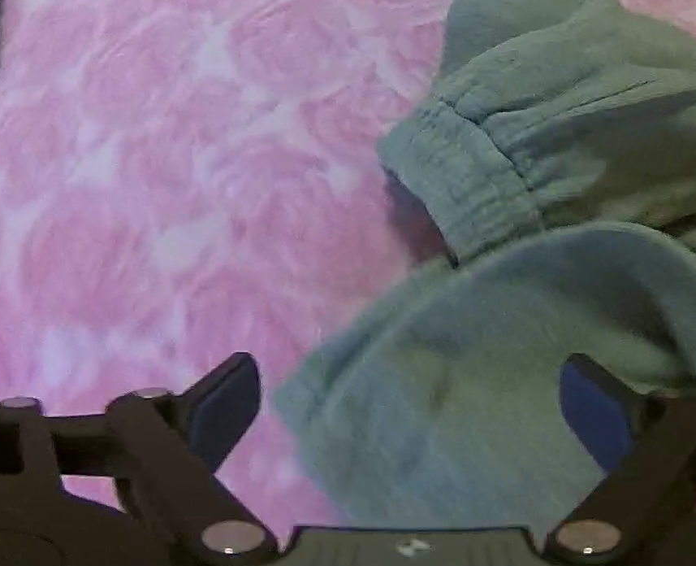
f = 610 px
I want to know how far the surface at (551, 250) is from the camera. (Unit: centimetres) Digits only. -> 30.7
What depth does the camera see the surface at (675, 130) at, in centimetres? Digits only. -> 30.3
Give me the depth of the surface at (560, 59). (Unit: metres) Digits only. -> 0.320
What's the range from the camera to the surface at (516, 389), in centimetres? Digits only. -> 32.1
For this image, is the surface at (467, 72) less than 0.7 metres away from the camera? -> Yep
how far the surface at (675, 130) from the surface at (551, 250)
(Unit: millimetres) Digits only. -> 105
